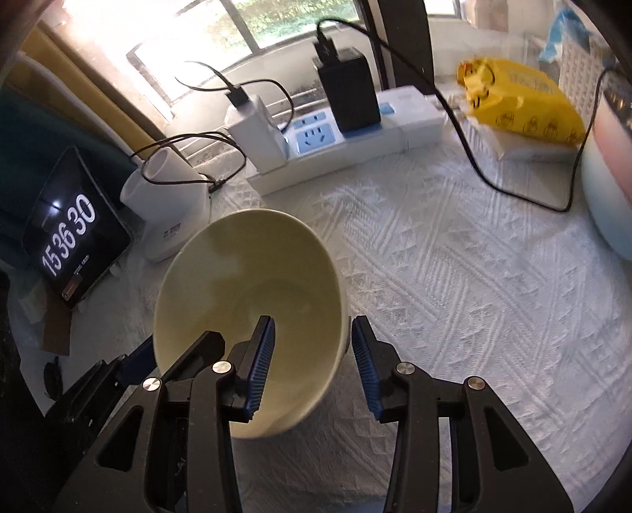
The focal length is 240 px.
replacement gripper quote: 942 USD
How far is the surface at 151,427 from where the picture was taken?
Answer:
approx. 4.5 centimeters
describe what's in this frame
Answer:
A black gripper with blue finger pads is at a cream bowl on a white textured cloth, with a digital clock display, plugged-in chargers and a yellow packet around it near a window.
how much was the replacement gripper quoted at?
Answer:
942 USD
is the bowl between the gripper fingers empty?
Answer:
Yes, the bowl looks empty.
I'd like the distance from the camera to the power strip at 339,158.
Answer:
approx. 19.3 centimeters
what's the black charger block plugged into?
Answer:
the white power strip
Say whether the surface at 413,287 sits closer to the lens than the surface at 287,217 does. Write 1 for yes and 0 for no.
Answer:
0
